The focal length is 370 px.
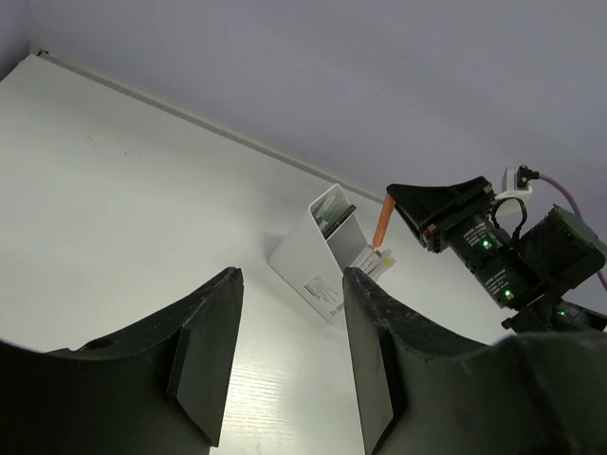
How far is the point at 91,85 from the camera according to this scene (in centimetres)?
59.9

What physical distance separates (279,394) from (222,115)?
51.8 cm

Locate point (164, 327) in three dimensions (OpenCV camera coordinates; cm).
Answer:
(-3.2, 2.2, 8.4)

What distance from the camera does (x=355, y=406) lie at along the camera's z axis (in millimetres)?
501

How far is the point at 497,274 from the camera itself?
41.0cm

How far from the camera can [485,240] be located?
42.0 centimetres

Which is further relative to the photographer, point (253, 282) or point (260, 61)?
point (260, 61)

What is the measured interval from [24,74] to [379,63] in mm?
559

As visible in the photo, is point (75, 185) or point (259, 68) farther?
point (259, 68)

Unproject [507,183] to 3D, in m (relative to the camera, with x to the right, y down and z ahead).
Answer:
(0.247, -0.061, 0.451)

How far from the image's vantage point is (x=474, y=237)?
1.403ft

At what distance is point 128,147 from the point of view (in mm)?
564

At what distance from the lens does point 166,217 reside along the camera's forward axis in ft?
1.723

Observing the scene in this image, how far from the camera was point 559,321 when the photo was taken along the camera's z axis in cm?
37.9

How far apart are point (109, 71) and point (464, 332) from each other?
813mm

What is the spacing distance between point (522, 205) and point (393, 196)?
0.507 ft

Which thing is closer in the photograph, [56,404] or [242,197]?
[56,404]
